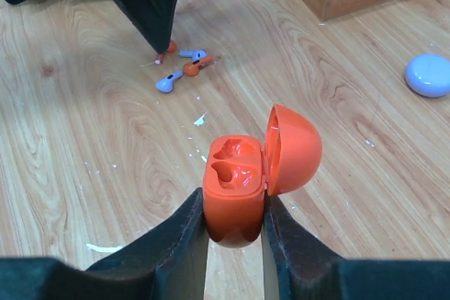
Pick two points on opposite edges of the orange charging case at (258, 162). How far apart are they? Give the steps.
Physical size: about 4.7 cm
Opposite edges: (205, 222), (301, 116)
Size in pixels = sqrt((301 - 205)^2 + (222 - 116)^2) = 143 px
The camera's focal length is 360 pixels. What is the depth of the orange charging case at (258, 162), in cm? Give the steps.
Distance from the camera = focal length * physical size / size in pixels = 360 * 4.7 / 143 = 11.8 cm
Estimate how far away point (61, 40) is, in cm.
39.3
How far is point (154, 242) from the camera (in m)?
0.09
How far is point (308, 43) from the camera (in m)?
0.40
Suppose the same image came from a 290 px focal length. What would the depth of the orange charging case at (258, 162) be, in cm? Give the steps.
Distance from the camera = focal length * physical size / size in pixels = 290 * 4.7 / 143 = 9.5 cm
